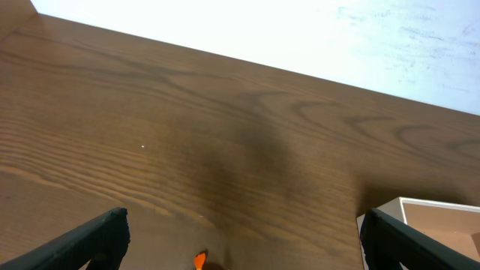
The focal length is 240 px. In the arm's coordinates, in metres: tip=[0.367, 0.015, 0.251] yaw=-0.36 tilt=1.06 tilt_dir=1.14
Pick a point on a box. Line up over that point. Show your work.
Box: pixel (447, 221)
Spot straight below the gripper: below the image
Offset right in the image: about 0.310 m
Offset up in the image: about 0.064 m
Image right, in the arm's axes = (cos(yaw), sin(yaw)) = (cos(-0.36), sin(-0.36)) = (0.936, -0.352)
Image up, in the arm's axes = (-sin(yaw), cos(yaw)) = (0.352, 0.936)
Move = offset right * image right + offset up * image up = 0.310 * (0.936, -0.352) + 0.064 * (0.352, 0.936) = (0.313, -0.049) m
Target = tip + move = (0.367, 0.015) + (0.313, -0.049) = (0.680, -0.034) m
Distance to move = sqrt(0.313^2 + (-0.049)^2) = 0.317 m
Lined up to begin with (within 0.02 m)? 0.317 >= 0.02, so no
